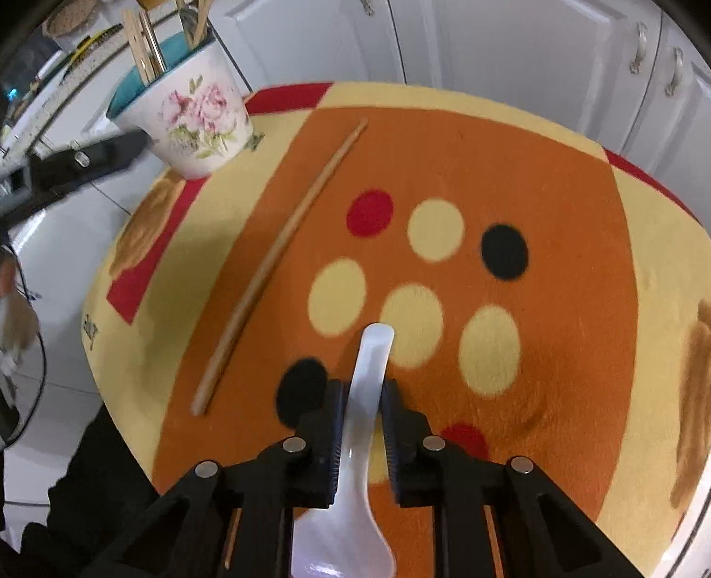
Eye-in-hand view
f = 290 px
Estimate the true distance between the surface at (379, 189) and the surface at (235, 208).
11.0 cm.
depth from camera for the surface at (379, 189)
17.1 cm.
What distance separates the surface at (235, 208) from the camera?
20.0 cm.
